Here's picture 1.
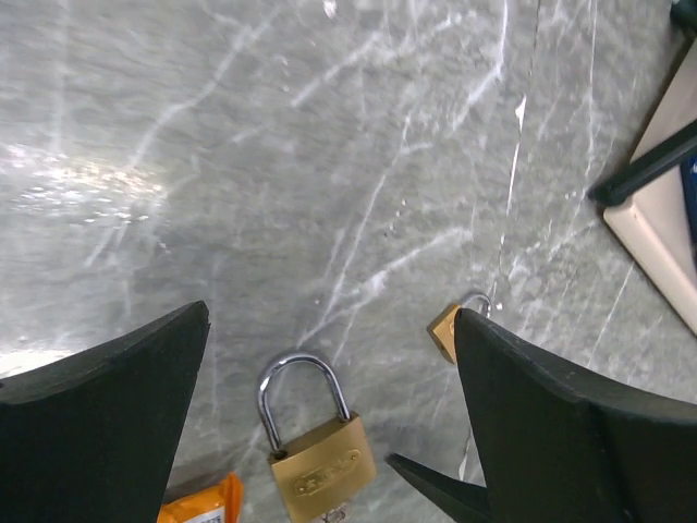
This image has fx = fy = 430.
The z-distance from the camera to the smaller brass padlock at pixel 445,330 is thirty-two centimetres.
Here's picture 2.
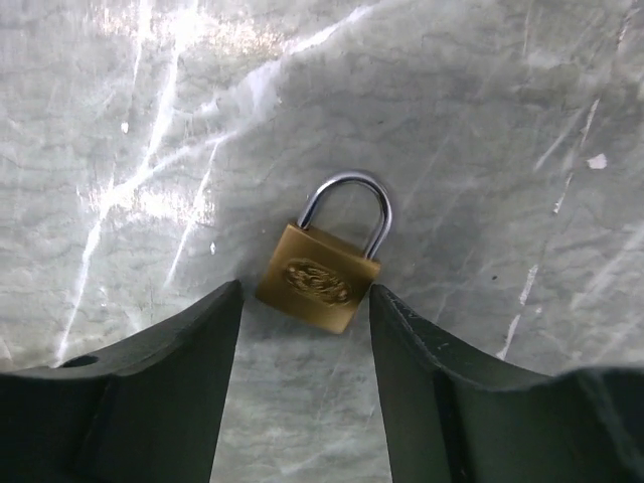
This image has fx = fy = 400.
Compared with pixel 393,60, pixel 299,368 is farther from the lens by four centimetres.
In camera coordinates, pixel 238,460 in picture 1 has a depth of twenty-seven centimetres.
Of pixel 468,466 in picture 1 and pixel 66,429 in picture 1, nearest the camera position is pixel 66,429 in picture 1.
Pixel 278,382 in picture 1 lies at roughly twenty-eight centimetres from the camera.
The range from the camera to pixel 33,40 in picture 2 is twelve centimetres.
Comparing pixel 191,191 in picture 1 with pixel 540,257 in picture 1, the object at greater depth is pixel 540,257 in picture 1.
